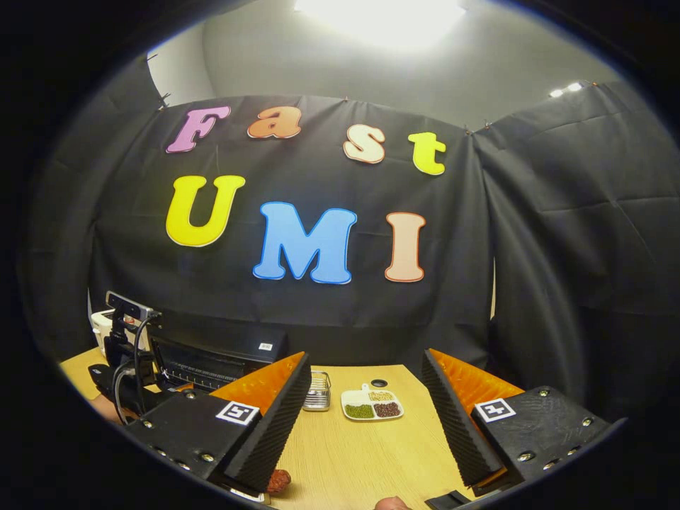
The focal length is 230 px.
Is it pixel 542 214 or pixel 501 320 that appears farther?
pixel 501 320

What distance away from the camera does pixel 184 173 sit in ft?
2.498

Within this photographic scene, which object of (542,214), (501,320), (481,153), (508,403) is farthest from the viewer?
(481,153)

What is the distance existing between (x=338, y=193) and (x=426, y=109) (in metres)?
0.958

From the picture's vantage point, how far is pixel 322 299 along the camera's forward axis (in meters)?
0.777

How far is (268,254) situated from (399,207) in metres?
0.527

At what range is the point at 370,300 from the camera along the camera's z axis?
793 mm

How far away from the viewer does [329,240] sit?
2.623 ft

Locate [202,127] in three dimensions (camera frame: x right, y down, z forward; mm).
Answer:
(-688, -692, 782)

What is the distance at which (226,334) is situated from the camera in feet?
1.686

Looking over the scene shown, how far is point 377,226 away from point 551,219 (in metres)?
0.667

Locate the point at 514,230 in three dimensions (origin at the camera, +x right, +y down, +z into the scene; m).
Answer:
(0.694, -0.117, 0.710)

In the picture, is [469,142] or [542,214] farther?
[469,142]

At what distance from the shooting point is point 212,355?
39.1 centimetres

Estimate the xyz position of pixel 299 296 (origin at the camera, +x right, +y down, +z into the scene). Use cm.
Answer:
(-14.4, 16.2, 77.1)

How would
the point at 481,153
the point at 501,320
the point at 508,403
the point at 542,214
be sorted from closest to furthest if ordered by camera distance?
the point at 508,403 → the point at 542,214 → the point at 501,320 → the point at 481,153

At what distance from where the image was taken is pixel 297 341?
2.454 feet

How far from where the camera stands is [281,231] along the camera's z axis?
78.7 centimetres

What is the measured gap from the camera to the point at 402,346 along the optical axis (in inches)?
30.76

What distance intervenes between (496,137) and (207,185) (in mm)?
1417

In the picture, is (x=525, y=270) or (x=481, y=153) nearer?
(x=525, y=270)

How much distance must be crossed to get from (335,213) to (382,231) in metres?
0.188

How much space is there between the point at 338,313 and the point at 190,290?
58.3 centimetres
